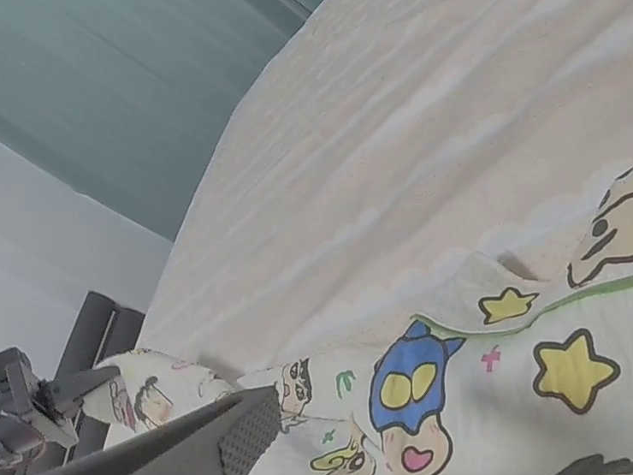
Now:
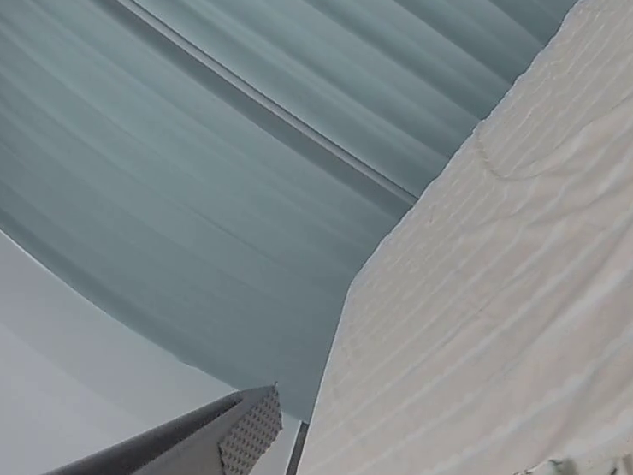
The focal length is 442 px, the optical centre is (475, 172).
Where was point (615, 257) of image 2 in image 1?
[460, 52]
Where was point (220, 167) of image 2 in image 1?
out of view
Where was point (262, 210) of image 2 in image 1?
[150, 22]
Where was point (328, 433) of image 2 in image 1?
[176, 264]
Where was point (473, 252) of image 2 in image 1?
[333, 60]
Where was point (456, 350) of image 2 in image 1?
[281, 171]
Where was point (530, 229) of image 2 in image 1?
[389, 29]
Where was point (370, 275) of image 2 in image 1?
[252, 95]
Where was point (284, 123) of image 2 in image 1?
out of view
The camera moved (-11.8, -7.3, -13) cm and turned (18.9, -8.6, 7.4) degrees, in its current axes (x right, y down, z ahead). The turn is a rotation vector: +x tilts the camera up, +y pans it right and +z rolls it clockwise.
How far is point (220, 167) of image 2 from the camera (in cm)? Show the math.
Same point in image 1: out of view, so can't triangulate
Estimated depth ≈ 164.7 cm
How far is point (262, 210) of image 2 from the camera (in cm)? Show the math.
Same point in image 1: (150, 22)
Lens distortion: too large to triangulate
Estimated depth ≈ 173.2 cm
